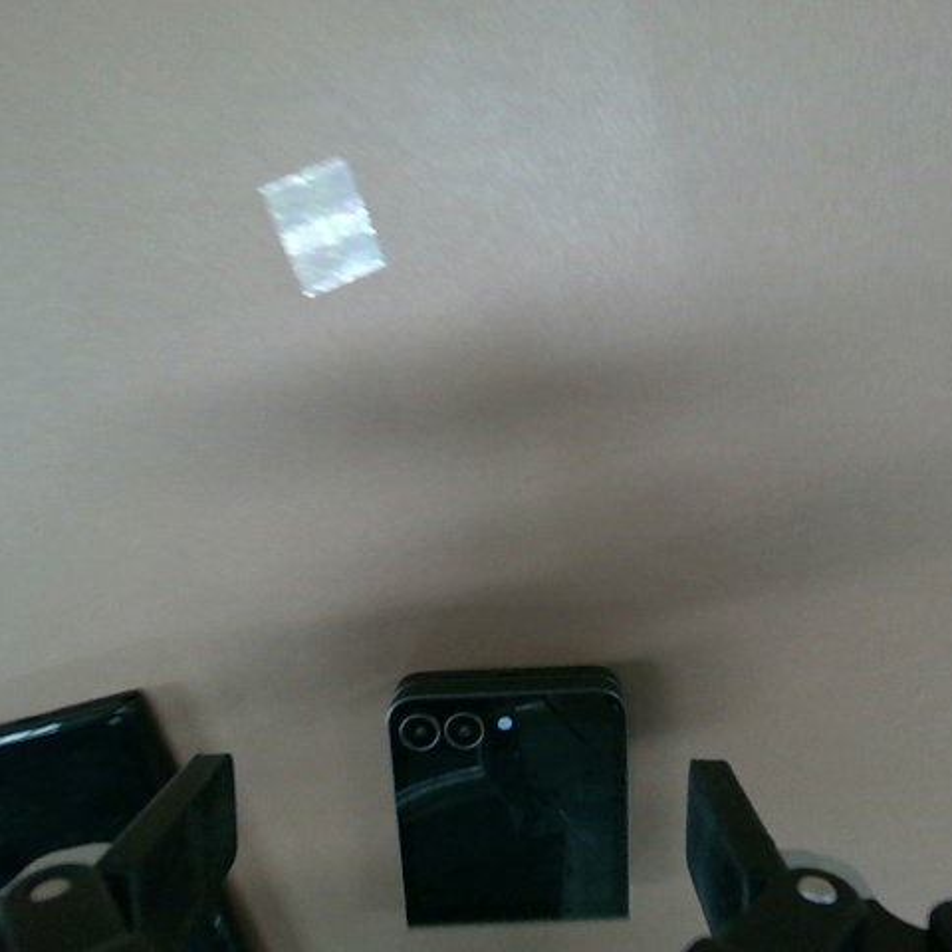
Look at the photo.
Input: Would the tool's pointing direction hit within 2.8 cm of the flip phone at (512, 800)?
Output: No.
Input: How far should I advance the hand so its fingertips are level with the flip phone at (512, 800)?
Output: 66 mm.
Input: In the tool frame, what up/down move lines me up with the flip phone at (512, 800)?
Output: Down: 40 mm.
